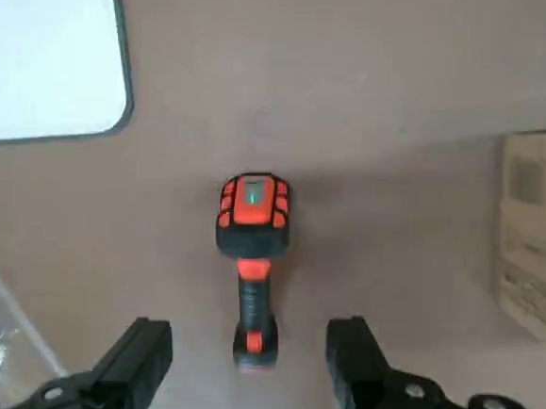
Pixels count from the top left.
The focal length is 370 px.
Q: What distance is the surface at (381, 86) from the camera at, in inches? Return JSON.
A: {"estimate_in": 15.1}
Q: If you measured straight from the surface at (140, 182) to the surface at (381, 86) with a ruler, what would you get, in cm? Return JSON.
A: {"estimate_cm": 28.2}
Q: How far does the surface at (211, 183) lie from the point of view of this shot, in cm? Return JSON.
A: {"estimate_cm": 40.7}
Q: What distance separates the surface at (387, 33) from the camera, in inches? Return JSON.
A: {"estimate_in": 14.7}
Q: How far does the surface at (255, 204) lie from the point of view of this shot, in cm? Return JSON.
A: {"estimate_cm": 34.5}
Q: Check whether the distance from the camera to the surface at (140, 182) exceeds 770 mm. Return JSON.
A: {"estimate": false}
